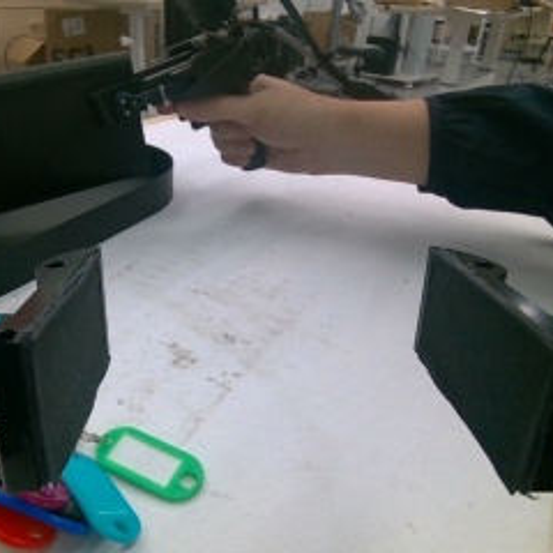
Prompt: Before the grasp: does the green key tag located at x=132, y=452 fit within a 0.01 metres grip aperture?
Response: No.

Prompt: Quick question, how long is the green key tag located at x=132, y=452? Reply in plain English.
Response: Around 0.05 metres, longest side.

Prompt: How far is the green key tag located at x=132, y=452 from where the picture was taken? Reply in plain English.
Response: It's 0.21 metres away.

